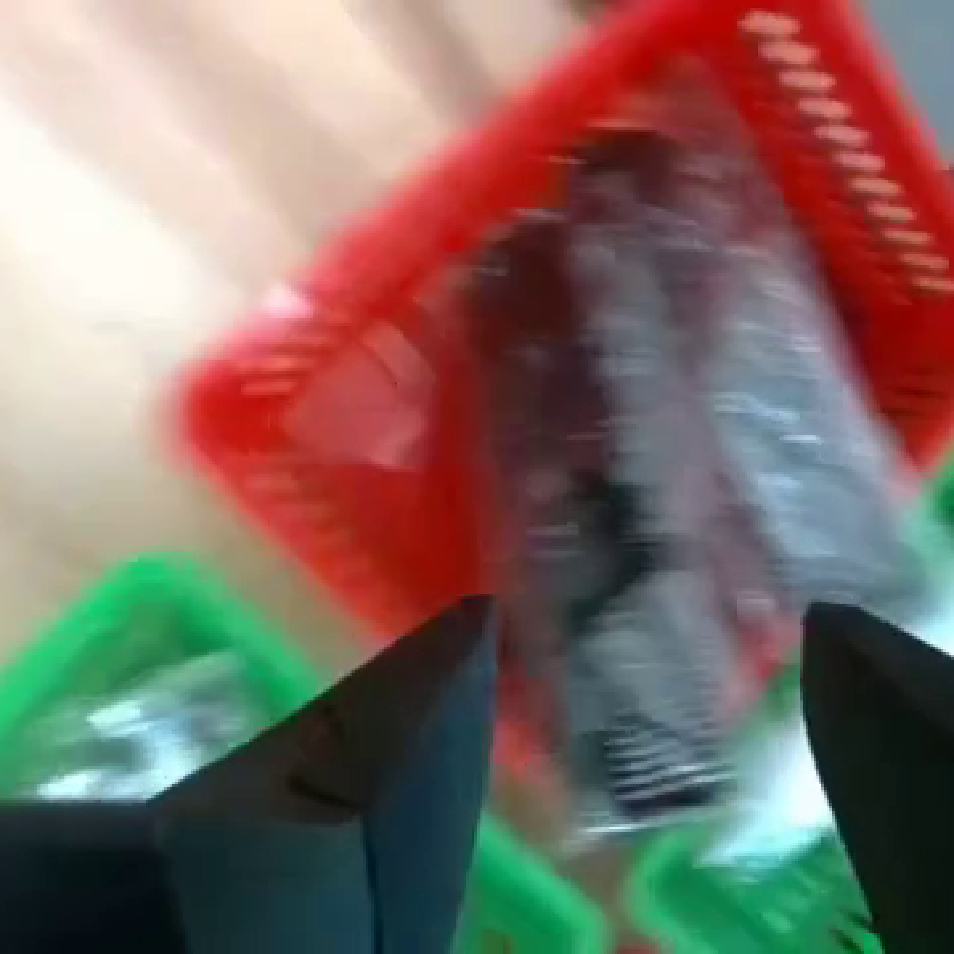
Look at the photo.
Gripper-to-green basket at column 528, row 912 alignment offset, please. Reply in plain English.

Shift 1.8 centimeters left and 7.8 centimeters down.

Which way is the red basket at column 364, row 512, left or right of the gripper jaws? Reply in plain English.

It's left for the red basket at column 364, row 512.

camera to the red basket at column 364, row 512 distance pls
Reply in plain English.

Close to 19.5 centimeters.

